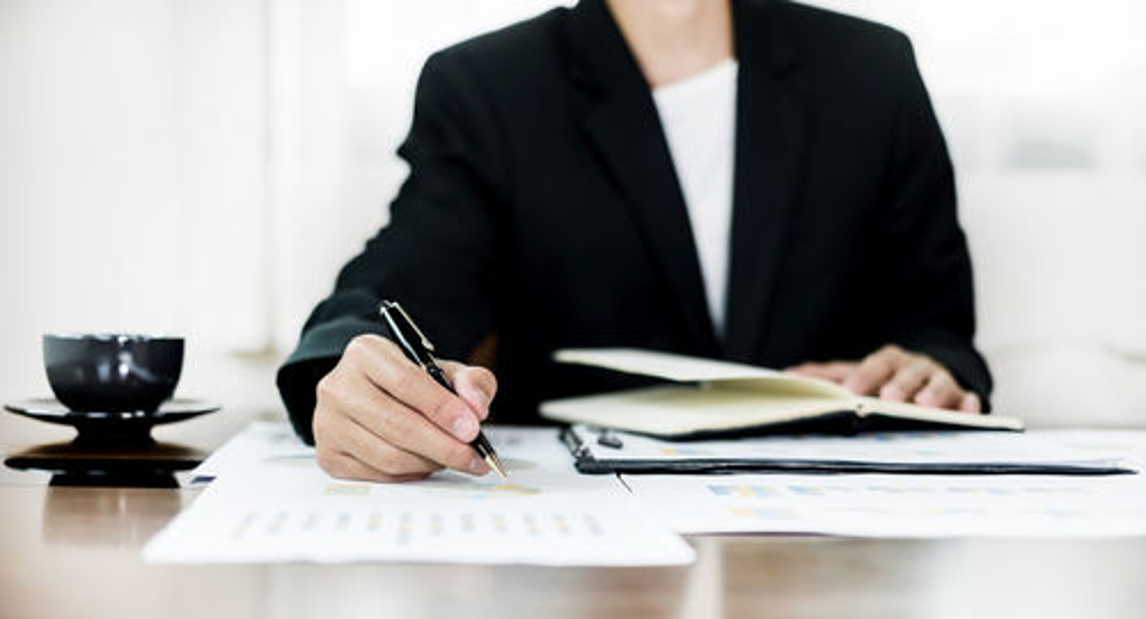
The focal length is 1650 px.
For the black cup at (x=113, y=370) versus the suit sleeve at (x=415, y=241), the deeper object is the suit sleeve.
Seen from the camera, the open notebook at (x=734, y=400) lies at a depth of 1.08 m.
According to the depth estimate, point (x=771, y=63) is 1.44 m from the camera.
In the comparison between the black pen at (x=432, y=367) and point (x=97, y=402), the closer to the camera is the black pen at (x=432, y=367).
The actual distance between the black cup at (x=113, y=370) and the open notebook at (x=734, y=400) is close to 0.39 m.
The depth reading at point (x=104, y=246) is 1.58 m.
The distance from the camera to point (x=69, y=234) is 1.58 m.
